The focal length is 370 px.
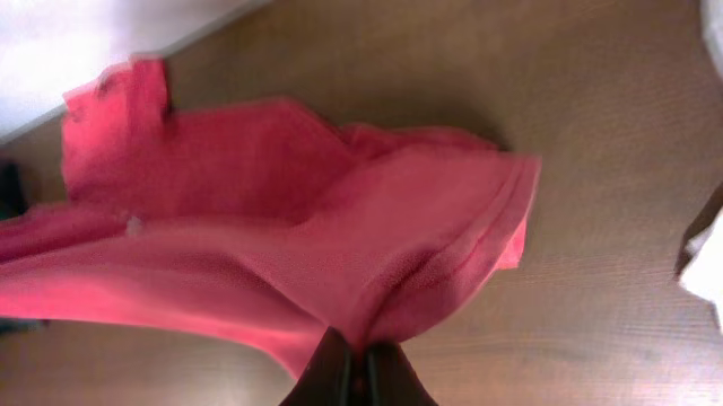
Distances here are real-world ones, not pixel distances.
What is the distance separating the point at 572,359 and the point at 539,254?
0.302 ft

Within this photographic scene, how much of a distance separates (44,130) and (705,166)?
2.821 ft

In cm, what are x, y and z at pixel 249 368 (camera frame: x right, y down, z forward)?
(-13.2, 20.1, 44.0)

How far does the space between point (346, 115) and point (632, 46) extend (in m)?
0.256

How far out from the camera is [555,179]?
315mm

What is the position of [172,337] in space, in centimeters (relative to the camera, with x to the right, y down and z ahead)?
(-25.0, 18.3, 48.9)

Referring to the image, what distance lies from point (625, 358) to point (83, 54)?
67.2 cm

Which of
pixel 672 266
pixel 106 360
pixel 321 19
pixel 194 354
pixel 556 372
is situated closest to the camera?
pixel 672 266

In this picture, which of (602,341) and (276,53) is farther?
(276,53)

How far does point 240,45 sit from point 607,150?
40.9 cm

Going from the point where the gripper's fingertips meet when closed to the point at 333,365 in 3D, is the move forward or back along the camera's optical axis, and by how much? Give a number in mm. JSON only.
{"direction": "back", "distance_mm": 28}

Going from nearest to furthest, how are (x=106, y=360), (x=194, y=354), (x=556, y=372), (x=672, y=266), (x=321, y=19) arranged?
1. (x=672, y=266)
2. (x=556, y=372)
3. (x=321, y=19)
4. (x=194, y=354)
5. (x=106, y=360)

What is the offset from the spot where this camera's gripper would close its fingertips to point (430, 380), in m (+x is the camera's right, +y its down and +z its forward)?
(0.071, 0.140, 0.261)

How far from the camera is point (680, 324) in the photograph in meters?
0.281

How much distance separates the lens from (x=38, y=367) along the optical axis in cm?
60.7

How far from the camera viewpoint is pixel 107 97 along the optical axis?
1.687 feet

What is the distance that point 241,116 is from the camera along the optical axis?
0.432m

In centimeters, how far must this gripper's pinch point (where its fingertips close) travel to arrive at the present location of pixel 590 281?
28.7

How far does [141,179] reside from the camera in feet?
1.587

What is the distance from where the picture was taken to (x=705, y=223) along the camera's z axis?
0.275m

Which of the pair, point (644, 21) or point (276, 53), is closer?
point (644, 21)

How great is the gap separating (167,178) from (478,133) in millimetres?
377

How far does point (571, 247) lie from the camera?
1.016 ft

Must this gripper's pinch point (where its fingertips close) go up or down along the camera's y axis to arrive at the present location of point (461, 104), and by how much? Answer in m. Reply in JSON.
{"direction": "up", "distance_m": 0.127}

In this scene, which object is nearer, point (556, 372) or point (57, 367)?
point (556, 372)

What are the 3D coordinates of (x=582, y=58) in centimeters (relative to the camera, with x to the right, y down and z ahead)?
(18.9, -12.1, 30.7)

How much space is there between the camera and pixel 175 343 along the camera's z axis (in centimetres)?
48.7
